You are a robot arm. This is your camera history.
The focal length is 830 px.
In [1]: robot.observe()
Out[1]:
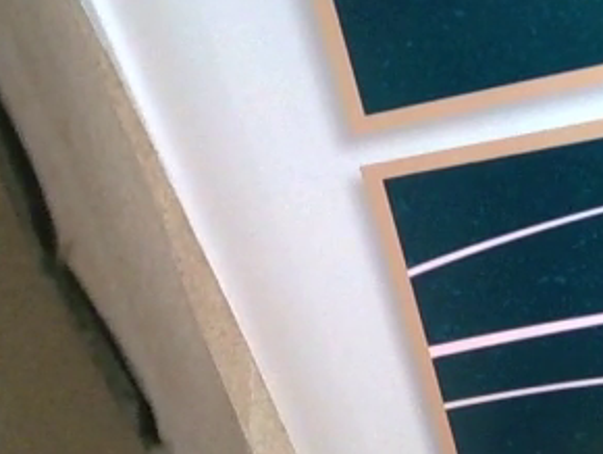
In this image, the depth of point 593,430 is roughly 23.6 inches.
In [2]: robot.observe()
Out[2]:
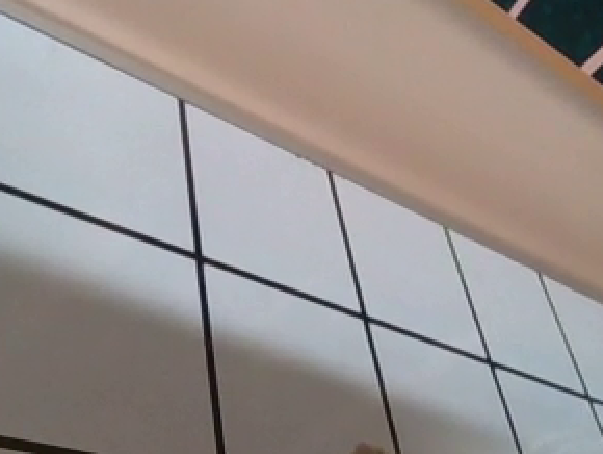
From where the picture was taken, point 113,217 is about 12.8 inches away.
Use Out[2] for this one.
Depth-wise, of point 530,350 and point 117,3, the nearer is point 117,3.
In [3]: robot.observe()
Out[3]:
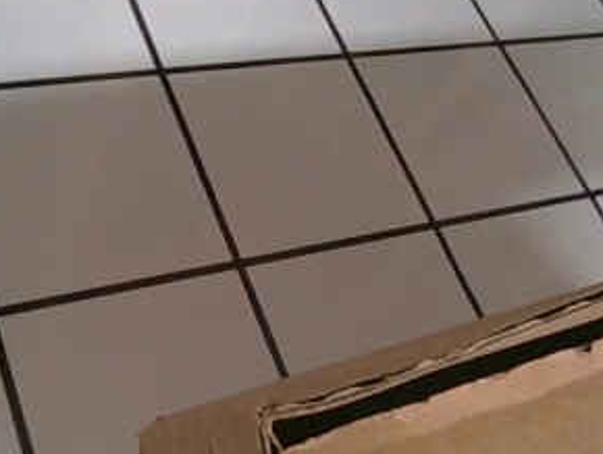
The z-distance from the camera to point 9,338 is 11.0 inches.
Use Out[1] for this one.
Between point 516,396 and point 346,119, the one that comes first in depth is point 346,119.
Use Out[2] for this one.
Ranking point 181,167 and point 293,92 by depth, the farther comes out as point 293,92.
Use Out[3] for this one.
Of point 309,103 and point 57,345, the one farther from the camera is point 309,103.
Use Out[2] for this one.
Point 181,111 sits 15.8 inches from the camera.
